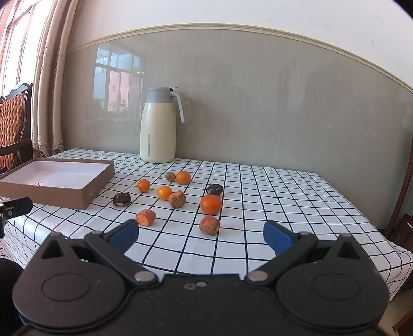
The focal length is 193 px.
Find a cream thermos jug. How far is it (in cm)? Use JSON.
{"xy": [158, 126], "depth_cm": 64.4}
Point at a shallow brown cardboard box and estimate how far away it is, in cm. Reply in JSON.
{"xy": [87, 192], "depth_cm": 35.4}
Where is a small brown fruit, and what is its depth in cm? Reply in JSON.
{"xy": [169, 176], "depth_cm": 52.4}
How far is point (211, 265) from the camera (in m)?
0.247
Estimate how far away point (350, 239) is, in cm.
7.1
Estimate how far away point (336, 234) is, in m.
0.306
